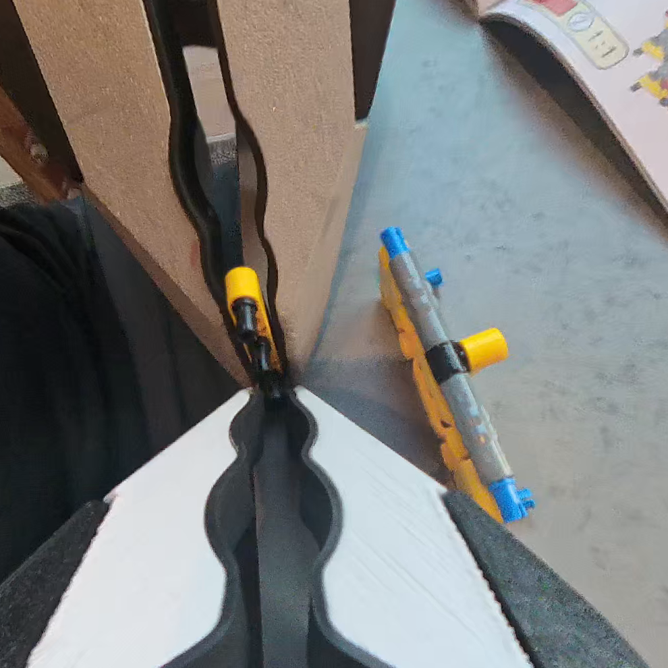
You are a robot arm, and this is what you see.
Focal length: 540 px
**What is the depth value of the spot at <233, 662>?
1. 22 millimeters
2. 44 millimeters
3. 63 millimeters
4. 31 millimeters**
3

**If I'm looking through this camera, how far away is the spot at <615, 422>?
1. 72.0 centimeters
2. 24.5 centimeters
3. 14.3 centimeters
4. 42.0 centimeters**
3

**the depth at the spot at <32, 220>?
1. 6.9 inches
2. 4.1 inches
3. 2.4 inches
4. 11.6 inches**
4

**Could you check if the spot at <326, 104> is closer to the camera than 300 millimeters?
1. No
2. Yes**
2

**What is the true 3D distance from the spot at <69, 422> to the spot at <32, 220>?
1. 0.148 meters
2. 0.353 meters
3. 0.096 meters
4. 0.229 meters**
1

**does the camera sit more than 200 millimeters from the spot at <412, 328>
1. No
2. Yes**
1

